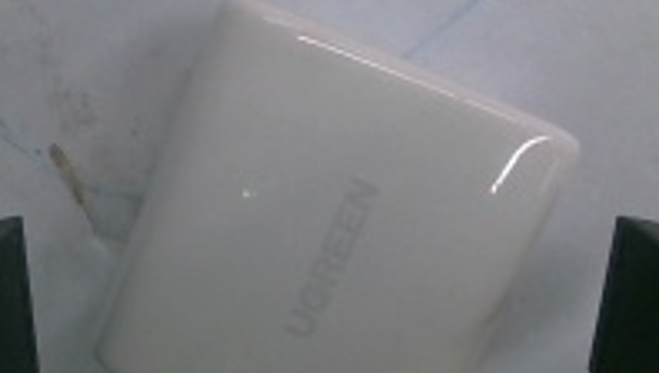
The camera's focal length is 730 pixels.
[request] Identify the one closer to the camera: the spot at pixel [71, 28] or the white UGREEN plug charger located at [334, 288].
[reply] The white UGREEN plug charger located at [334, 288].
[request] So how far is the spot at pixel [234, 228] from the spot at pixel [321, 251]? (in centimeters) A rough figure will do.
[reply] Approximately 1 centimeter.
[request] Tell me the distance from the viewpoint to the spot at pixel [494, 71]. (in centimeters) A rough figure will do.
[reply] Approximately 11 centimeters.
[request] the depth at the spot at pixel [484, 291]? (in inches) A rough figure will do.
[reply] Approximately 3 inches.
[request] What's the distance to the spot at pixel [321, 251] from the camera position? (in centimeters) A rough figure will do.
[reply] Approximately 9 centimeters.
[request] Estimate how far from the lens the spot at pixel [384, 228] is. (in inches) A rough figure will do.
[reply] Approximately 3 inches.
